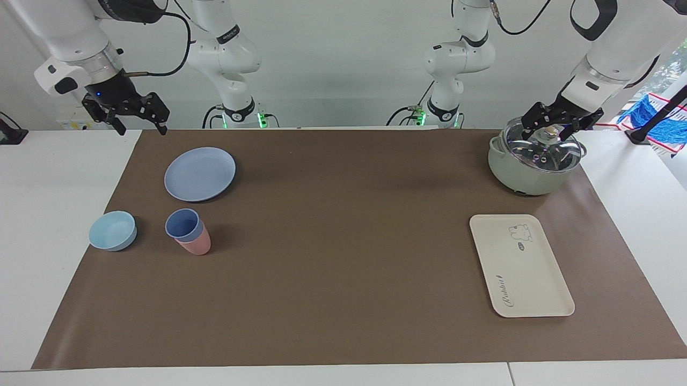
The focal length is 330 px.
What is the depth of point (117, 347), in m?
0.795
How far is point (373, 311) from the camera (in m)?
0.858
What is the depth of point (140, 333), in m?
0.815
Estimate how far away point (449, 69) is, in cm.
113.7
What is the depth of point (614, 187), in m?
1.113
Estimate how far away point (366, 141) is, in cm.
121.2
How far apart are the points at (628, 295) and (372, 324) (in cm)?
71.0
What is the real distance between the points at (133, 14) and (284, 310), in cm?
70.4
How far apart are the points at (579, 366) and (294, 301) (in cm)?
71.2
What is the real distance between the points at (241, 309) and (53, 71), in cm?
62.8
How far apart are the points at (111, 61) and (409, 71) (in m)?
1.481
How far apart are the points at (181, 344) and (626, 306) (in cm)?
115.6
